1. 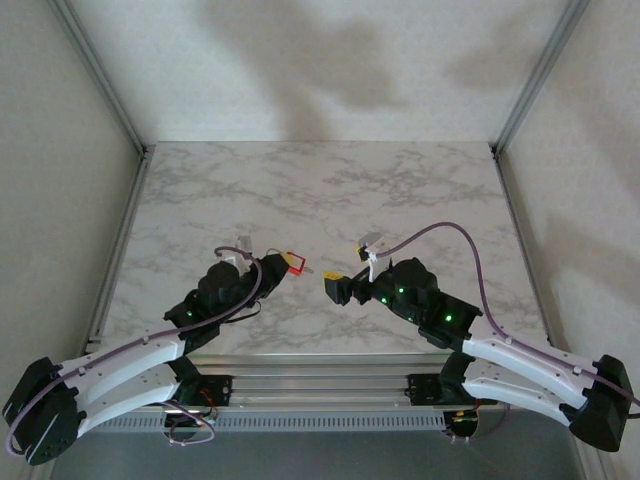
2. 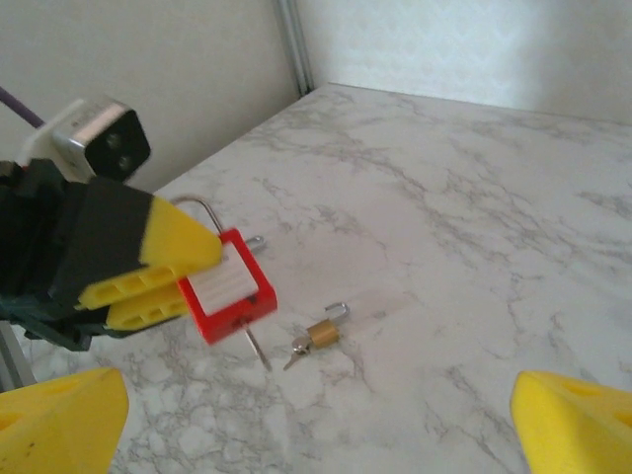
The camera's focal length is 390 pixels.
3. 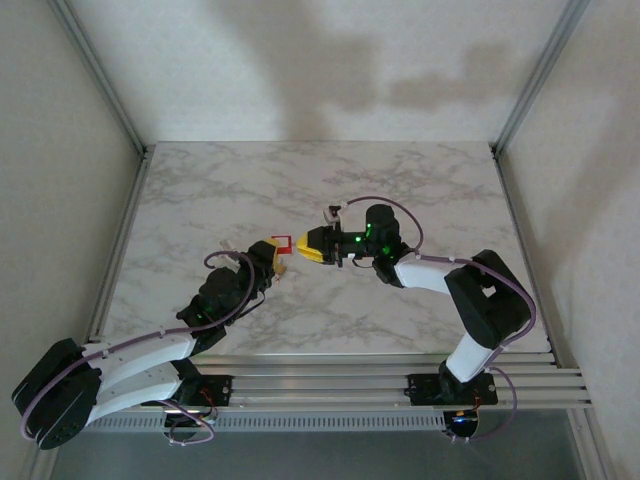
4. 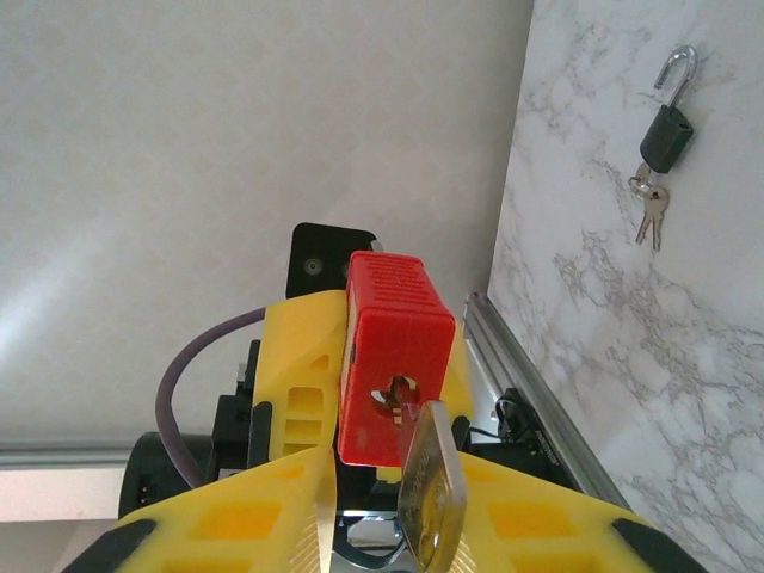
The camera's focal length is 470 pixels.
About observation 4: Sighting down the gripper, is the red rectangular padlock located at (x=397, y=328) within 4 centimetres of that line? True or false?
true

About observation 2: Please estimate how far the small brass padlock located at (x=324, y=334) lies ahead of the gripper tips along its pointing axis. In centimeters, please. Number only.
22.4

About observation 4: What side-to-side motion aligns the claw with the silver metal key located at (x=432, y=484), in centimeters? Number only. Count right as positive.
+0.7

